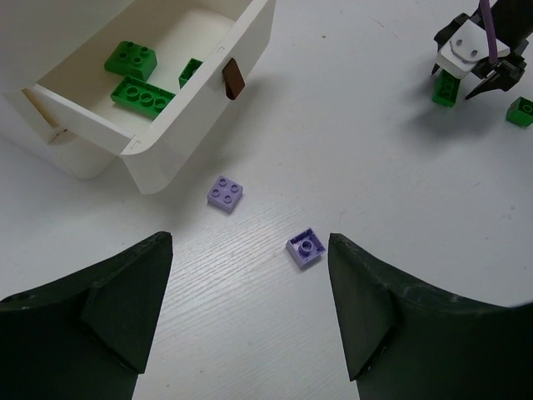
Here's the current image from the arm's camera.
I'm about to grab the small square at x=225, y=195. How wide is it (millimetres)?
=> about 33 mm
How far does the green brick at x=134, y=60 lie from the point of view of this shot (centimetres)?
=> about 33.8 cm
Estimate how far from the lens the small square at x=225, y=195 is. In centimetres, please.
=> about 37.9 cm
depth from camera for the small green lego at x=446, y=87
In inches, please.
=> about 19.6 in
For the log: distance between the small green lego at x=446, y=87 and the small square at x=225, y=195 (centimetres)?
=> about 38.7 cm
